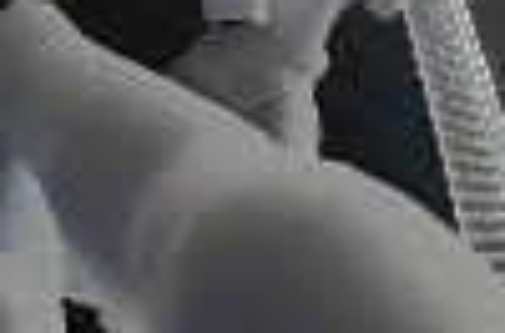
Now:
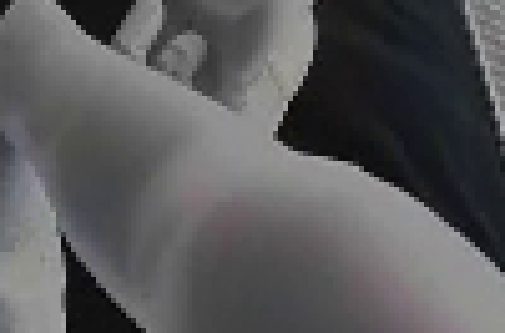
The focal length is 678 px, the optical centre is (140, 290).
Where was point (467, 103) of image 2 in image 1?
[413, 148]
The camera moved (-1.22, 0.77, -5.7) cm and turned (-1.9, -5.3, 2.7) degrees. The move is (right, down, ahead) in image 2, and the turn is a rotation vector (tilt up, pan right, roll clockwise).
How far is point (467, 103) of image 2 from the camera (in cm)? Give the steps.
Same point in image 1: (413, 148)
Lens distortion: too large to triangulate
Depth by eye ≈ 181.0 cm
